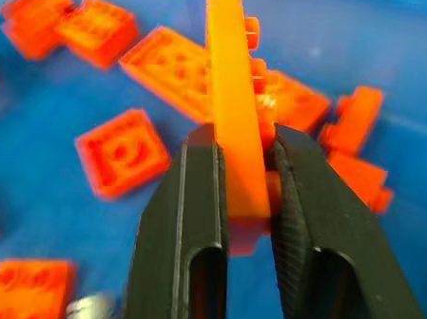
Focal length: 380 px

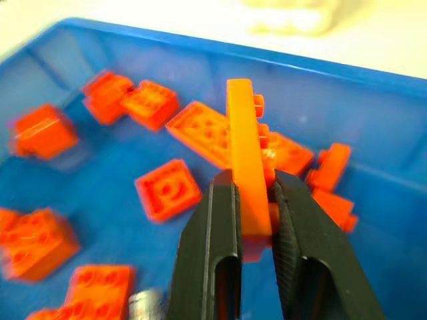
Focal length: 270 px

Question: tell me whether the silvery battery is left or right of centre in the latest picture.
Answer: left

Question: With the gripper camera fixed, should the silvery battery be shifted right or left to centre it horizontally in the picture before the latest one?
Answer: right

